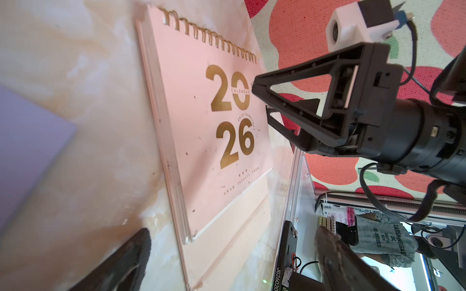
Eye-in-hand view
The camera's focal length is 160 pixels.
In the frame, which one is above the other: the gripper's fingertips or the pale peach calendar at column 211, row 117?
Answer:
In the frame, the pale peach calendar at column 211, row 117 is above the gripper's fingertips.
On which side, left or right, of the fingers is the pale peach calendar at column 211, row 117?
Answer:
Easy: left.
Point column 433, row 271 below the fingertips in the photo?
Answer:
Yes.
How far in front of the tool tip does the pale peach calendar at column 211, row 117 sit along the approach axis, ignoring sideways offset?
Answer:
About 2.4 in along the axis.
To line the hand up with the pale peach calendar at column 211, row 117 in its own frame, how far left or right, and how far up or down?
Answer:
You'd move 0.6 in to the left and 1.8 in up.
